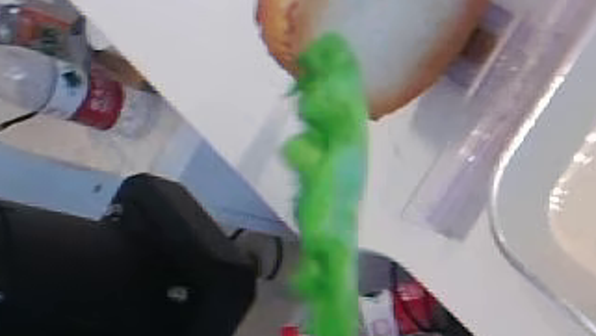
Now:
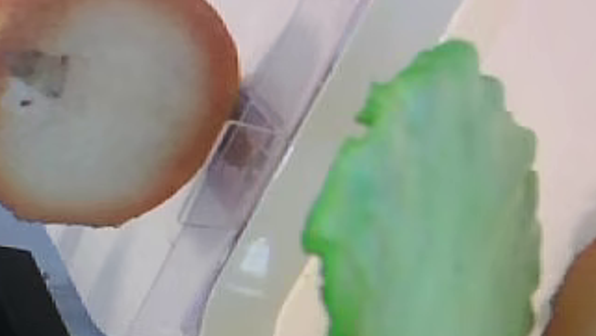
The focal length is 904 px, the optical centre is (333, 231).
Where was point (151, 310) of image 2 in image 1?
[377, 208]
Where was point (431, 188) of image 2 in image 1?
out of view
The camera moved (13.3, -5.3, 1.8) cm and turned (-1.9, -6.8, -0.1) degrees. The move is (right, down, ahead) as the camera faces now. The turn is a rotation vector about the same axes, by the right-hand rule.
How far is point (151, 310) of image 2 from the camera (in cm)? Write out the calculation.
In image 1: (377, 208)
Lens distortion: small
Corrected for the turn = (377, 208) rotated by (1.9, 6.8, 0.1) degrees = (486, 178)
Shift in x = 486 − 151 = 335 px
Pixels from centre = 486 − 333 = 153 px
Depth = (focal length × move right − pixels from centre × move ahead) ÷ shift = (904 × 13.3 − 153 × 1.8) ÷ 335 = (12023.2 − 275.4) ÷ 335 = 11747.8 ÷ 335 = 35.1 cm
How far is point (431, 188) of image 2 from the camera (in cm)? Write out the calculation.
In image 1: out of view, so can't triangulate
Estimated depth ≈ 14.4 cm
